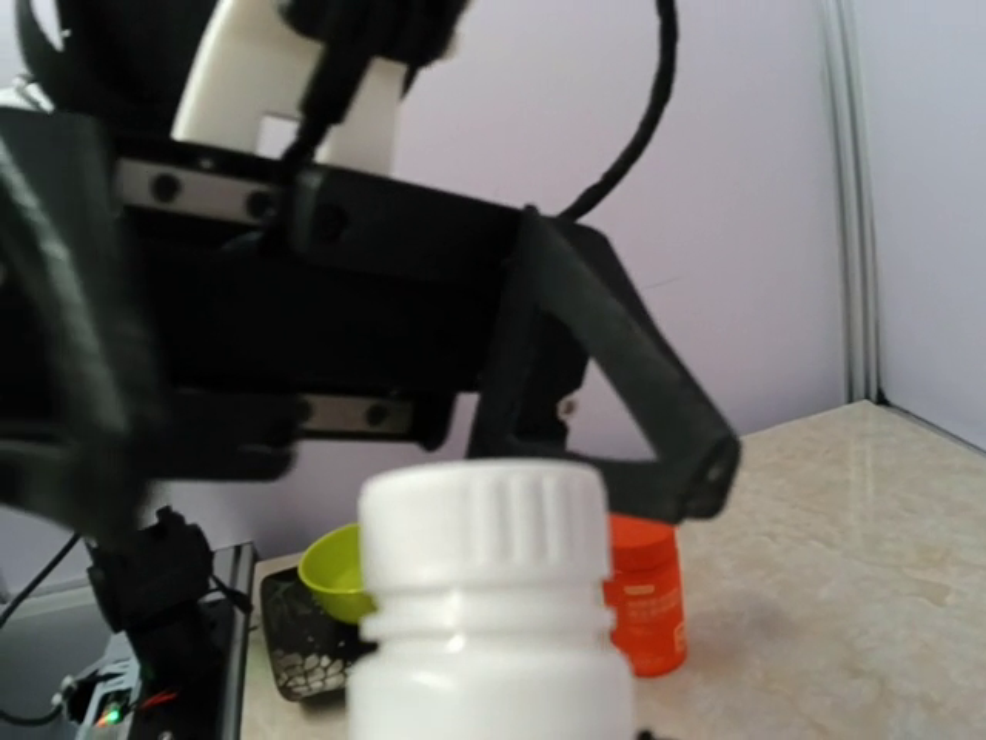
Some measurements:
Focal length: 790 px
Operator: To touch the lid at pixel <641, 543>, would the camera have to travel farther than the white bottle at pixel <487, 554> is from it?
1: no
2: yes
Robot: 2
Operator: Want the lid farther from the image centre? Push it from which side, right or left?
1: left
2: right
Robot: 1
Operator: If the picture were mirrored horizontally, on which side of the white bottle at pixel <487, 554> would the lid show up, left or right?
1: right
2: left
Robot: 2
Operator: With only the camera's flash lighting them and equally reflective surfaces, which should I tell someone will look dimmer, the lid or the ribbed white cap at pixel <473, 523>?
1: the ribbed white cap
2: the lid
Robot: 2
